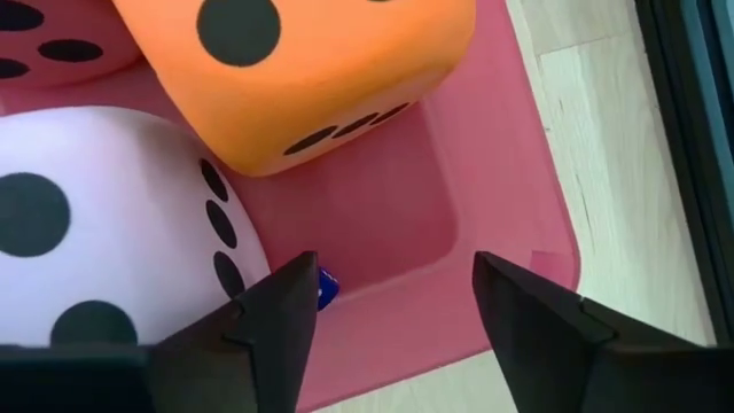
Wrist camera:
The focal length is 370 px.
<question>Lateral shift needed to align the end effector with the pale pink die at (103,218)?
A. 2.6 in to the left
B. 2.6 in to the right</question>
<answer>A</answer>
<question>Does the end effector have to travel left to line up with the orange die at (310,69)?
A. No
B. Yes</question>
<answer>B</answer>
